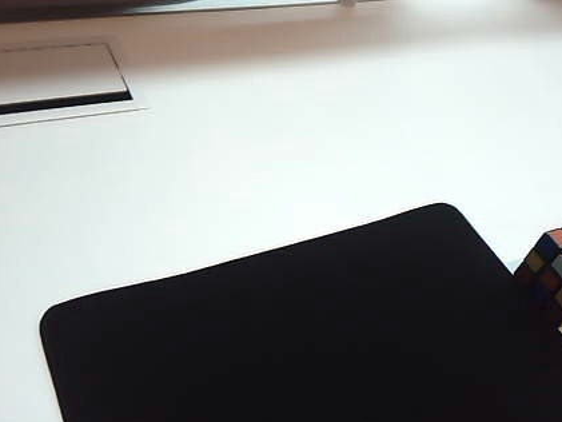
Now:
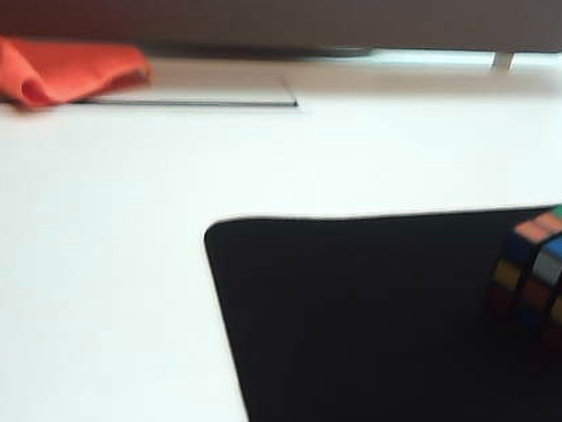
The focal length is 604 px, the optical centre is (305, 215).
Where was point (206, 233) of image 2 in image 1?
[41, 321]
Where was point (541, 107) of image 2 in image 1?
[381, 67]
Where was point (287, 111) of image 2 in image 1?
[120, 108]
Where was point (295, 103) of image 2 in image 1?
[127, 93]
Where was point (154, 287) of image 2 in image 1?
out of view
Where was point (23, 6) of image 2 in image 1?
out of view
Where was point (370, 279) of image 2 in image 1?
[209, 356]
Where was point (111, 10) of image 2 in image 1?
out of view
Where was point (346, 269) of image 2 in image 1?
[186, 346]
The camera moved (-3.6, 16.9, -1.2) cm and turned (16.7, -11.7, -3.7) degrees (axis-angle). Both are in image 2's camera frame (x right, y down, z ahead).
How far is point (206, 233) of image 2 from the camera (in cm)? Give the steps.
Match in image 1: (41, 321)
Lens distortion: small
With the camera's turn undone = (41, 321) rotated by (-16.7, 11.7, 3.7) degrees = (149, 489)
Disparity in y = 489 − 233 = 256 px
Pixels from centre = 489 − 215 = 274 px
Depth = (focal length × move down − pixels from centre × move ahead) / disparity = (604 × 16.9 − 274 × (-1.2)) / 256 = (10207.6 − (-328.8)) / 256 = 10536.4 / 256 = 41.2 cm
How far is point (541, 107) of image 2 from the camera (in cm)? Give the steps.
Match in image 1: (381, 67)
Lens distortion: small
With the camera's turn undone = (381, 67) rotated by (-16.7, 11.7, 3.7) degrees = (512, 253)
Disparity in y = 253 − 107 = 146 px
Pixels from centre = 253 − 215 = 38 px
Depth = (focal length × move down − pixels from centre × move ahead) / disparity = (604 × 16.9 − 38 × (-1.2)) / 146 = (10207.6 − (-45.6)) / 146 = 10253.2 / 146 = 70.2 cm
